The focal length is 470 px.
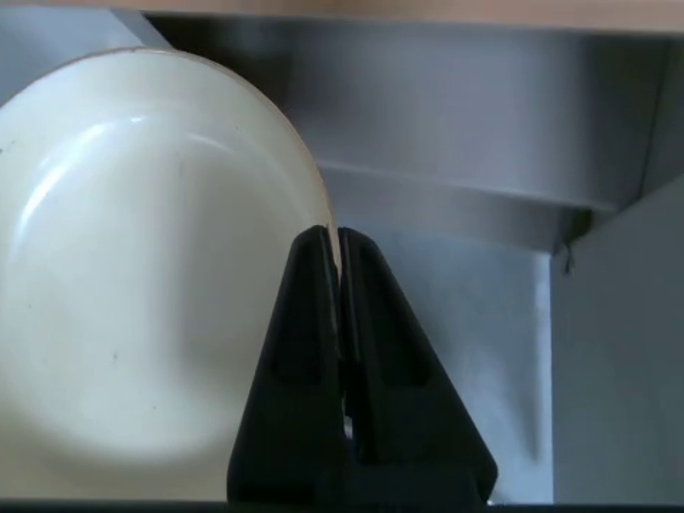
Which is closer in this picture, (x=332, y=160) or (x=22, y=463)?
(x=22, y=463)

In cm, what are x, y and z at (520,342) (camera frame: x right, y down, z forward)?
(30.8, 15.0, 84.3)

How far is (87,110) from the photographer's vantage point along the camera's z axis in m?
0.16

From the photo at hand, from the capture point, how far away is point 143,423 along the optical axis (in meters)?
0.16

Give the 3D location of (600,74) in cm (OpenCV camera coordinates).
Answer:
(24.8, -17.6, 47.1)

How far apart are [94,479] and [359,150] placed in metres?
0.43

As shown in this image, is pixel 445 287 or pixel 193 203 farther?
pixel 445 287

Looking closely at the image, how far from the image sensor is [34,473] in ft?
0.48

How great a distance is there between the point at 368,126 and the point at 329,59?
98 millimetres

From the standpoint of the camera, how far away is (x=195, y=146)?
0.537 ft

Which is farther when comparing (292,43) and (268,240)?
(292,43)

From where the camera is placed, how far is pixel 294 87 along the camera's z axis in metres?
0.55

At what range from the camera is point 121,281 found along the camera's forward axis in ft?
0.55

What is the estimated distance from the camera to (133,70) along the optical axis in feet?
0.50

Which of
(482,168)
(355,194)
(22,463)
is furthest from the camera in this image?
(355,194)

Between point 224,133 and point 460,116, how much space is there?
1.286ft

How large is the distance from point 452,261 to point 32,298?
2.568ft

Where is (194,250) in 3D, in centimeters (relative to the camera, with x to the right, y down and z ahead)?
(-5.4, -0.2, 16.4)

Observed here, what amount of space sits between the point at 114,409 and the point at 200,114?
0.359 ft

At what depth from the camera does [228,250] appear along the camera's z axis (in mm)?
161

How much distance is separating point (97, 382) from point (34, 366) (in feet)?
0.08

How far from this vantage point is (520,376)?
839 mm

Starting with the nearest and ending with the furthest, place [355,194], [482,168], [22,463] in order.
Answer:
[22,463]
[482,168]
[355,194]
